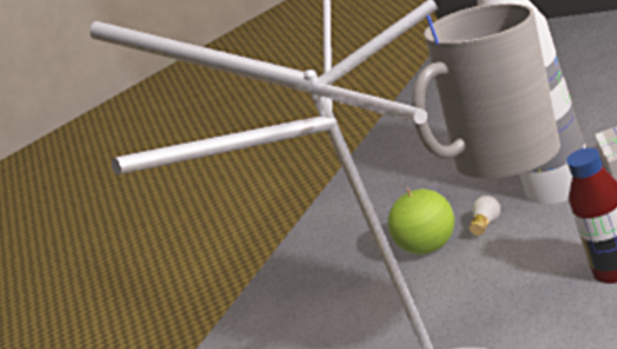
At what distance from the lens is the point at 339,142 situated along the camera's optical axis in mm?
954

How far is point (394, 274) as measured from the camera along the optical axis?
3.309ft

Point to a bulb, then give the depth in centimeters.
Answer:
[484, 214], 128.3 centimeters

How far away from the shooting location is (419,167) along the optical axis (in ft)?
4.832

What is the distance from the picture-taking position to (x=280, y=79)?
3.079 feet

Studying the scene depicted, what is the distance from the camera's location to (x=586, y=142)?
1.372m

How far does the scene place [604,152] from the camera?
4.186ft

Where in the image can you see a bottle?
[602, 219]

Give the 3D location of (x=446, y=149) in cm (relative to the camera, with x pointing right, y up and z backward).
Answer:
(10.6, 2.0, -95.9)

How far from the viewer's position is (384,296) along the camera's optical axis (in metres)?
1.264

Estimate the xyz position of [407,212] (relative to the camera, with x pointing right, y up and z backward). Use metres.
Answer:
(0.101, -0.039, -1.269)

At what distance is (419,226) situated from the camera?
126.3 cm
